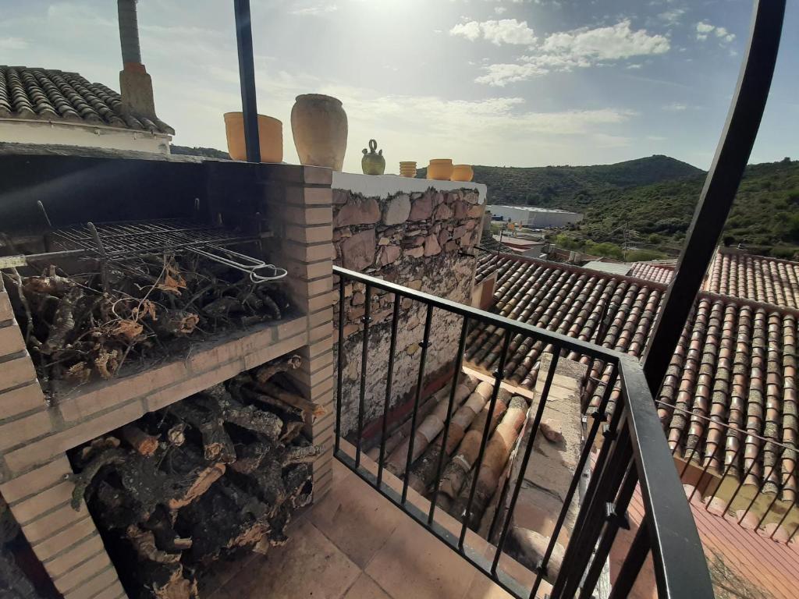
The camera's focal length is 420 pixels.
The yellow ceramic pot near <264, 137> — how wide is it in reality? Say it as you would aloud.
one foot
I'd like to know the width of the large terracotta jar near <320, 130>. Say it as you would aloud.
one foot
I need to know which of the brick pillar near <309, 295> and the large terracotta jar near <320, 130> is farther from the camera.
the large terracotta jar
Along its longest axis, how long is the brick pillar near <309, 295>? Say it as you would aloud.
four feet
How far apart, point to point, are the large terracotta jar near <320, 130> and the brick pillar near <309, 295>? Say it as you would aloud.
four feet
